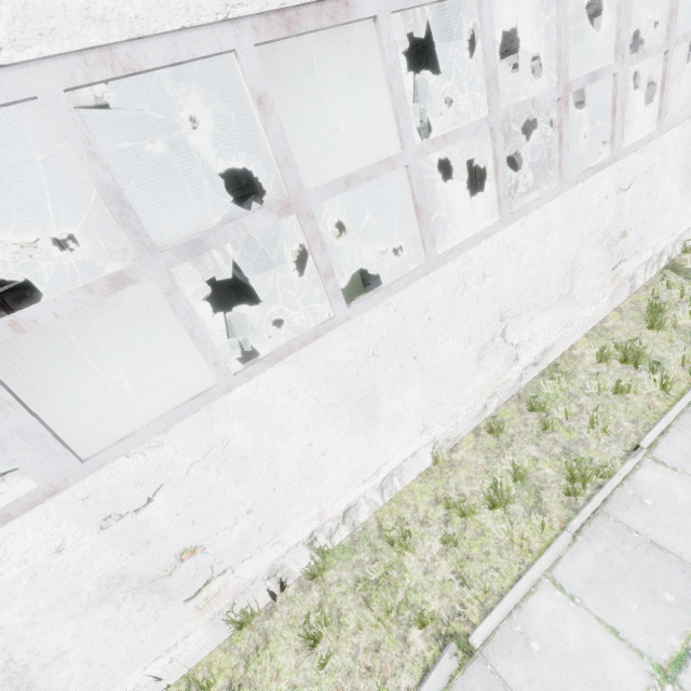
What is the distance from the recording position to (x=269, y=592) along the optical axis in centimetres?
404

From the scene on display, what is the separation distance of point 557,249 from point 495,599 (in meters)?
4.64

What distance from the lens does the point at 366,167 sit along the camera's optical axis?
3264 millimetres

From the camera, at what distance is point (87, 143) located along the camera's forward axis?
2229mm

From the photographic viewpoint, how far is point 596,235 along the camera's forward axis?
561 cm

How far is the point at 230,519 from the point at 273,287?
7.27 m

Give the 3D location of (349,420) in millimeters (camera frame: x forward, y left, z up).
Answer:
(4000, -44, -869)

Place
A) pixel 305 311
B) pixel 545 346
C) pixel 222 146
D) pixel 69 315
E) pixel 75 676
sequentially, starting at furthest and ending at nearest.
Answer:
1. pixel 222 146
2. pixel 305 311
3. pixel 69 315
4. pixel 545 346
5. pixel 75 676

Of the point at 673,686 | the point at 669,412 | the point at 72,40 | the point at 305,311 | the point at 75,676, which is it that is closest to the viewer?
the point at 72,40

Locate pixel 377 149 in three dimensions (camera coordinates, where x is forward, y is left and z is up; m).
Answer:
(22.77, -2.10, 12.91)

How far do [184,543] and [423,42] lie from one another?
2161 cm

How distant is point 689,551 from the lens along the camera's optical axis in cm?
332

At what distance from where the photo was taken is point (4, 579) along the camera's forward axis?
266 cm

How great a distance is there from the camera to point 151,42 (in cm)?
225

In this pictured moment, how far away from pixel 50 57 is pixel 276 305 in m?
9.40

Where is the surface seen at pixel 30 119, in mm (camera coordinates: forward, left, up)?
(8078, 7359, 5289)

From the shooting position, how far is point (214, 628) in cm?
385

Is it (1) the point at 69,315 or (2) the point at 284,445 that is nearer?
(2) the point at 284,445

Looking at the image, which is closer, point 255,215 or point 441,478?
point 255,215

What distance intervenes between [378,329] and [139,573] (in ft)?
10.8

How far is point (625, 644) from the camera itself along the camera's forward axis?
2.95 meters

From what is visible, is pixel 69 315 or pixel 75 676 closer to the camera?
pixel 75 676

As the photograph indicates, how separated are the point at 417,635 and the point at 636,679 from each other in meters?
1.76
